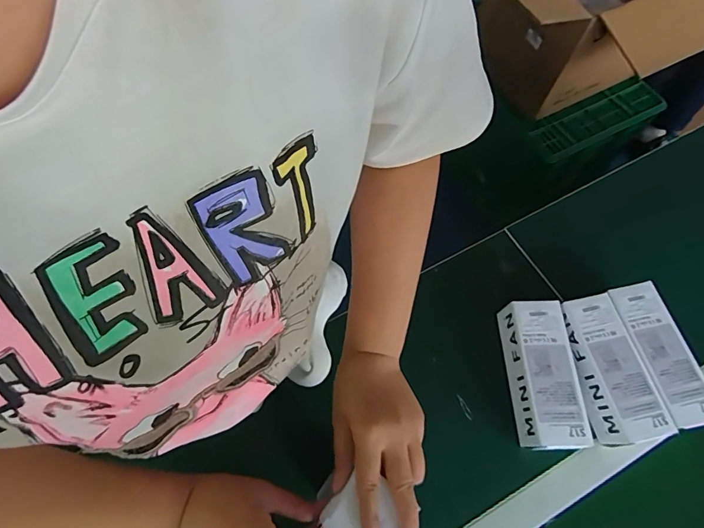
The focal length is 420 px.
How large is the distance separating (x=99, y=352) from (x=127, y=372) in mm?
15

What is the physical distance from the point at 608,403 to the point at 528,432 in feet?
0.324

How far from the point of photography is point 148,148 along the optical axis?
0.166 metres

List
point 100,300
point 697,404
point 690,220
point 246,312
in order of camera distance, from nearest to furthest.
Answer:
1. point 100,300
2. point 246,312
3. point 697,404
4. point 690,220

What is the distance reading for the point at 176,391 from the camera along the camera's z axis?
8.40 inches

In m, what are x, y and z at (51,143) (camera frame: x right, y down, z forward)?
(-0.116, -0.047, 0.154)

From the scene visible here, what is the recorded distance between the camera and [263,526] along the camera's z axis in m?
0.322

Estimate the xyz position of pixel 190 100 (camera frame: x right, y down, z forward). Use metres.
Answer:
(-0.064, -0.065, 0.162)

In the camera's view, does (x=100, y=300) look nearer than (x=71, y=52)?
No

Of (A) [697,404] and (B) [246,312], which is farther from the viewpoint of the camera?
(A) [697,404]

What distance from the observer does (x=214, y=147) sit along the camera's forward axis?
16.8cm

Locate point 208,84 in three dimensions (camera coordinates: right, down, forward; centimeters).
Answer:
(-5.6, -7.0, 16.0)

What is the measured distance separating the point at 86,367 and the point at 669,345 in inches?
24.69

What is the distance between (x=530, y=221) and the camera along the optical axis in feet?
4.175

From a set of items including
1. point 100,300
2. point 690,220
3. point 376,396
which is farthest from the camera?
point 690,220

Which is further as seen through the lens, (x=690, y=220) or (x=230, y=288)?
(x=690, y=220)

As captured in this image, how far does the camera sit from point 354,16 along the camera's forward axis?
0.607ft

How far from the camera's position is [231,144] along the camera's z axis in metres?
0.168

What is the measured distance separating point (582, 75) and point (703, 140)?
336mm

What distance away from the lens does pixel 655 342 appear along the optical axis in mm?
542

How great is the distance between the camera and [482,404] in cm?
56.2

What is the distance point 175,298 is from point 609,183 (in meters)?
1.197

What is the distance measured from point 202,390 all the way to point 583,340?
484 millimetres
